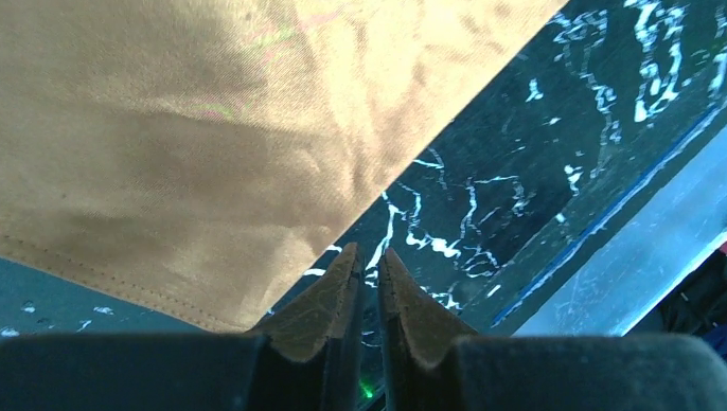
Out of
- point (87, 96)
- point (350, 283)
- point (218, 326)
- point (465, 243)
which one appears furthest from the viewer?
point (465, 243)

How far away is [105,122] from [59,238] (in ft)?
0.143

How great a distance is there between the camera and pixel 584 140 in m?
0.291

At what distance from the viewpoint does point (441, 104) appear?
0.643ft

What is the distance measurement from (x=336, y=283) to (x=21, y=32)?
99 mm

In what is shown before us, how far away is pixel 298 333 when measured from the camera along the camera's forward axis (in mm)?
78

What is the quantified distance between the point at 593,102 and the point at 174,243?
0.243 metres

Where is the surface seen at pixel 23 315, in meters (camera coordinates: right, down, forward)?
(-0.117, 0.038, 0.160)

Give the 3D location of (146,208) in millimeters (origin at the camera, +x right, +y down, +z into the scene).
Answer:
(-74, 1, 159)

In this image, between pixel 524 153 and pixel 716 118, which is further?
pixel 716 118

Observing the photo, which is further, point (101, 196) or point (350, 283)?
point (101, 196)

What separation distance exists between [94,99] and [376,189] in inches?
4.51

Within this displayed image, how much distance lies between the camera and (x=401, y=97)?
0.186 metres

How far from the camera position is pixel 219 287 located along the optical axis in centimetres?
19.9

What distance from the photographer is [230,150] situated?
16.1 centimetres

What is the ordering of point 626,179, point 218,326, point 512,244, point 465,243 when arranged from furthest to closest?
point 626,179, point 512,244, point 465,243, point 218,326

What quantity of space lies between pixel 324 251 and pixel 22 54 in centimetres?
13.5

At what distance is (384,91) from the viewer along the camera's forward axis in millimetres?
180

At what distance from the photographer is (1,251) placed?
0.142 metres

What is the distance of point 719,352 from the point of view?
0.931 meters

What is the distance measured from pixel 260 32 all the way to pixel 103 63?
0.147 ft

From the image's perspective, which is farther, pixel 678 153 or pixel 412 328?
pixel 678 153

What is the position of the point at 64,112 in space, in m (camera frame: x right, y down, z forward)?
(-0.083, -0.026, 0.128)
